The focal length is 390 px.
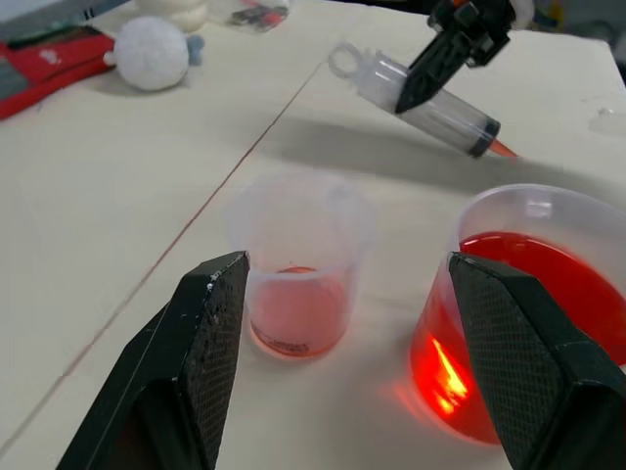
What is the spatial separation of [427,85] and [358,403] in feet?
0.790

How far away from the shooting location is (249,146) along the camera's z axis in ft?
1.222

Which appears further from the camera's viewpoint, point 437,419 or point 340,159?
point 340,159

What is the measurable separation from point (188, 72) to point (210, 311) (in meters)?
0.474

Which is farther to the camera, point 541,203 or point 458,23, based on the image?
point 458,23

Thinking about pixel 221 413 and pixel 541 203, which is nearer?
pixel 221 413

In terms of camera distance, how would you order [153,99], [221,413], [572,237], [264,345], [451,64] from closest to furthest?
[221,413], [572,237], [264,345], [451,64], [153,99]

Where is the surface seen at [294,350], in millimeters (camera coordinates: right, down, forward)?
(-11, 63, 220)

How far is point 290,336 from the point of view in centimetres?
21.0

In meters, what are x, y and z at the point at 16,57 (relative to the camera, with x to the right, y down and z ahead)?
(-0.348, -0.213, 0.447)

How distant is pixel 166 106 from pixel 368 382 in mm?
355

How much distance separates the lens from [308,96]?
1.452 ft

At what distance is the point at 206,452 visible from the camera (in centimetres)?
6.7

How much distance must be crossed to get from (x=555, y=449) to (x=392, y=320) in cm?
18.6

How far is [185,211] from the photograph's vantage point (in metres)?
0.308

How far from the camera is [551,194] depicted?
182mm

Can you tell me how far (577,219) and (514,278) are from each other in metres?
0.136

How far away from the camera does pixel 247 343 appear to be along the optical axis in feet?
0.767

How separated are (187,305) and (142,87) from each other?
430 millimetres

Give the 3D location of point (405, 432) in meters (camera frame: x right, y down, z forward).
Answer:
(0.048, 0.102, 0.203)

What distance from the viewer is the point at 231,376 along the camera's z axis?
82 millimetres

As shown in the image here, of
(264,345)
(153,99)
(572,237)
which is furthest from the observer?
(153,99)

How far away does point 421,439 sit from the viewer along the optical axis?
0.201 meters
